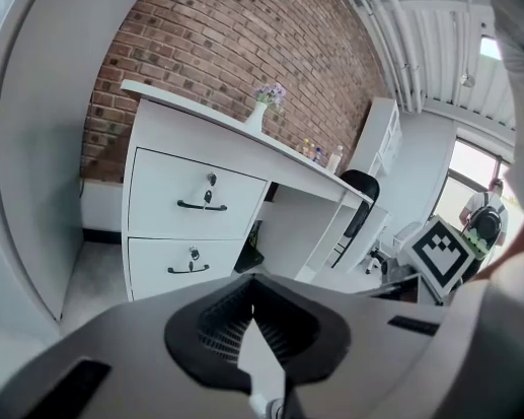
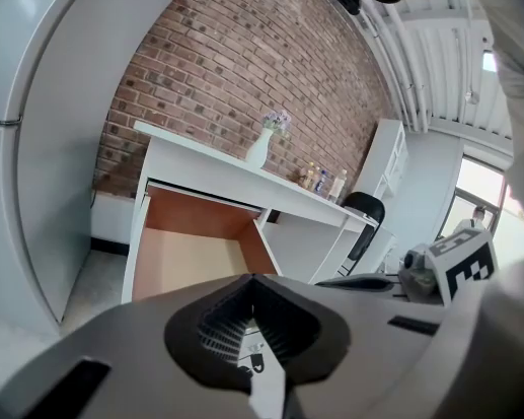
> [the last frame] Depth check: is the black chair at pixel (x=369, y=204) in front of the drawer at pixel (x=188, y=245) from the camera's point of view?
No.
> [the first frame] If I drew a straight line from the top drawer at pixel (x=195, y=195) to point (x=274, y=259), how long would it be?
87.1 cm.
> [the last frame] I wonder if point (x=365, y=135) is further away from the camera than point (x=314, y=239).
Yes.
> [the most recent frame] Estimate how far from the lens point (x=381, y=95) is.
138.1 cm.
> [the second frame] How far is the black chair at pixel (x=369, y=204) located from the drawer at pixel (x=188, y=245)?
162.9 cm.
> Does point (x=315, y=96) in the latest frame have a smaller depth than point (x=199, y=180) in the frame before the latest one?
No.
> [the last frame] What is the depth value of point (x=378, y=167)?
142.2 cm.
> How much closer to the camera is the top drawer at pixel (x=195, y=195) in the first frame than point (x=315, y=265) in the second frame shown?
52.4 cm.
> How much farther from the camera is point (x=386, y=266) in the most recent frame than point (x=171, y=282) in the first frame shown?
118.9 cm.
